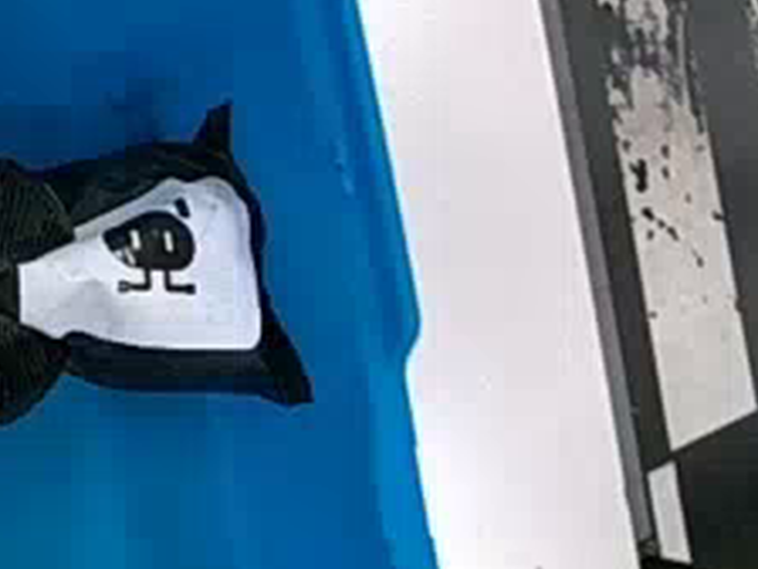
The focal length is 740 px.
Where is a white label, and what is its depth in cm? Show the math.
Position in the image: (150, 286)
Edges: (140, 198), (140, 347)
Size in the image = 347 - 198 = 149 px
Real size ≈ 4.1 cm
Distance from the camera = focal length · real size / size in the image = 740 · 4.1 / 149 = 20.4 cm
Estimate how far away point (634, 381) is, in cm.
162.0
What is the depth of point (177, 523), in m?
0.231
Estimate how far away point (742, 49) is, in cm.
202.9
